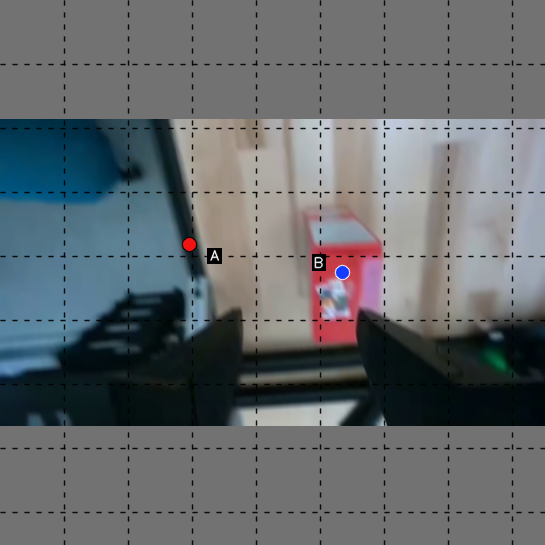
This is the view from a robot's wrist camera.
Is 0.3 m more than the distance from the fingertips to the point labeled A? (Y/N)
Y
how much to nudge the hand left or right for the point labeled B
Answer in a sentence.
It comes to 0.031 m right.
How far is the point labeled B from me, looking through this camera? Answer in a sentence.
That's 0.168 m.
